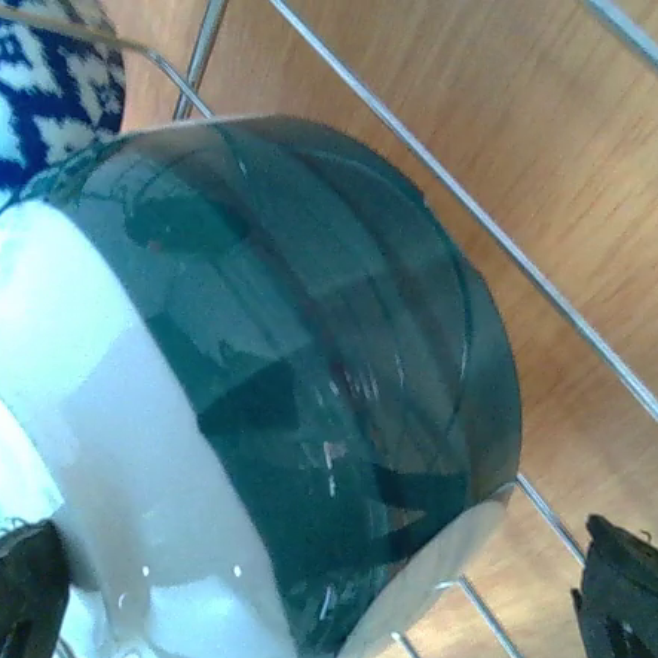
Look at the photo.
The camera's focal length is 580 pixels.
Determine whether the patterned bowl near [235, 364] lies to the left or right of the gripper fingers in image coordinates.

Left

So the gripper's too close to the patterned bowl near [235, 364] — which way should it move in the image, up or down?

Down

